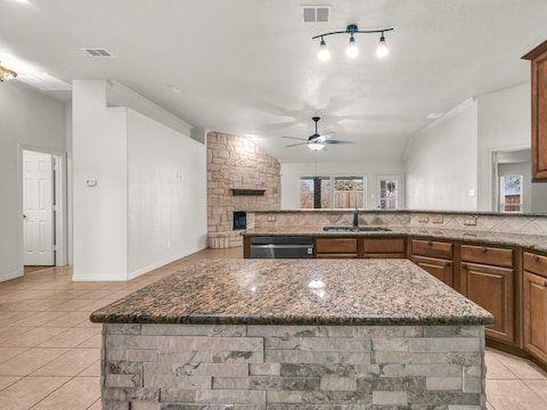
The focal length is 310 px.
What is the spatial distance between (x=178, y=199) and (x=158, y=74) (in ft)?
8.03

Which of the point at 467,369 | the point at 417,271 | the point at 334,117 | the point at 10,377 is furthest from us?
the point at 334,117

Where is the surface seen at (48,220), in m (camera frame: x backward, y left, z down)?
(-6.00, 3.89, 0.27)

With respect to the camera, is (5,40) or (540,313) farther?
(5,40)

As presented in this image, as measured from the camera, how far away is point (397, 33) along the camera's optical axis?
296 centimetres

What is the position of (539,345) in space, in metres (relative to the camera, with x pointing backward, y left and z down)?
(-1.84, -1.72, 0.91)

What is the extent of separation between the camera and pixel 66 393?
2043 millimetres

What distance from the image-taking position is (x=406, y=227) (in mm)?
3434

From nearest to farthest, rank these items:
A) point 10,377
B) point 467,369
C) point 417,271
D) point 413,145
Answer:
point 467,369 → point 417,271 → point 10,377 → point 413,145

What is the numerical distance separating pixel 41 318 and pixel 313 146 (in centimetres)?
448

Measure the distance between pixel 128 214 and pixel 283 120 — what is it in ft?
11.0

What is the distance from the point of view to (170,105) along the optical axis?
5.66 meters

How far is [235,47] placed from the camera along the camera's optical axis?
135 inches

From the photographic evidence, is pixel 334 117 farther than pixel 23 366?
Yes

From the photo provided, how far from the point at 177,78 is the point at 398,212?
339 cm

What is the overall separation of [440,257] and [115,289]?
3.79 m

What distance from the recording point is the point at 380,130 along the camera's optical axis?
7.13 metres

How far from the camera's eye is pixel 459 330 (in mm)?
738

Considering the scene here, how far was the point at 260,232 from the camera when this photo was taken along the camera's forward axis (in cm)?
325

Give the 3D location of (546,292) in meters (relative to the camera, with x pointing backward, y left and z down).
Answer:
(-1.77, -1.71, 0.55)

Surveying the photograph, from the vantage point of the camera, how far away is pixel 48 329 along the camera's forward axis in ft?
9.91

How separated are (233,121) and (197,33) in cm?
334

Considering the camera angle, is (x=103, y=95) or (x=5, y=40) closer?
(x=5, y=40)
